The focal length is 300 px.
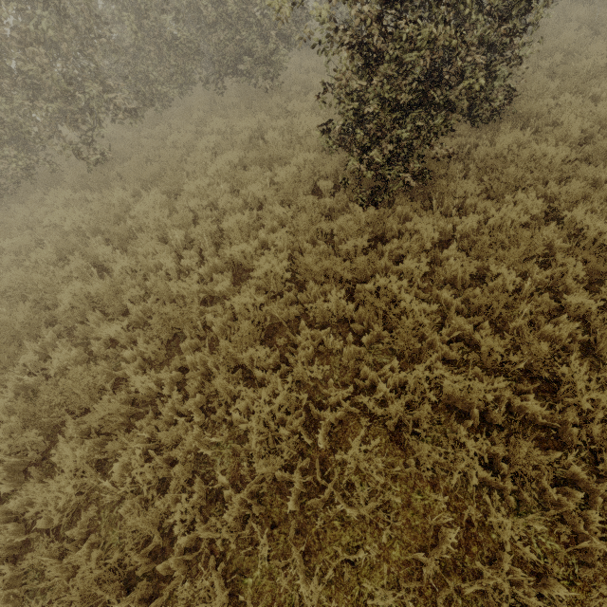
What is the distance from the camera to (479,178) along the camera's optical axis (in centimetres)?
638

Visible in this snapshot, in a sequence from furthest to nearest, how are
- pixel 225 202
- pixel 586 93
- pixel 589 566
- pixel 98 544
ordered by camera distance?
pixel 586 93 → pixel 225 202 → pixel 98 544 → pixel 589 566

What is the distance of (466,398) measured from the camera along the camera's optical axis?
3682 millimetres

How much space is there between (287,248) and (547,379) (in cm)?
451

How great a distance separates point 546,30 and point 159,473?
16.7 metres

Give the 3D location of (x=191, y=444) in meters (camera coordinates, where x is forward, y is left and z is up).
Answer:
(3.90, 1.45, -1.81)

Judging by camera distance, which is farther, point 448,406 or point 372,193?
point 372,193

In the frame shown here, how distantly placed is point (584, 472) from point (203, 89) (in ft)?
51.7

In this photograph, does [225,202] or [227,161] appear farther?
[227,161]

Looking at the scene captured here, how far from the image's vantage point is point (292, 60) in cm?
1247

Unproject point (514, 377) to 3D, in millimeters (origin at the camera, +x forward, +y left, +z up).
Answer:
(4004, -2784, -970)

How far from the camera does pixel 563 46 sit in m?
8.99

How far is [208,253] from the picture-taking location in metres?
6.34

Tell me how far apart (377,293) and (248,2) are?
9869mm

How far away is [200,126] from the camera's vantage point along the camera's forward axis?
34.9ft

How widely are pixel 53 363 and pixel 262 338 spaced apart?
133 inches

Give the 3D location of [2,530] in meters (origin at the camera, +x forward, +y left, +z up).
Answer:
(3.69, 3.66, -2.76)

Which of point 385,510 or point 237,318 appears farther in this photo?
point 237,318

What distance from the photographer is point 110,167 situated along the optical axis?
9.45 metres

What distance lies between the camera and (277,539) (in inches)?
133

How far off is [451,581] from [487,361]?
7.98 feet

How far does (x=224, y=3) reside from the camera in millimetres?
9094

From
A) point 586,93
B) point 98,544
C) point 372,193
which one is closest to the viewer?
point 98,544
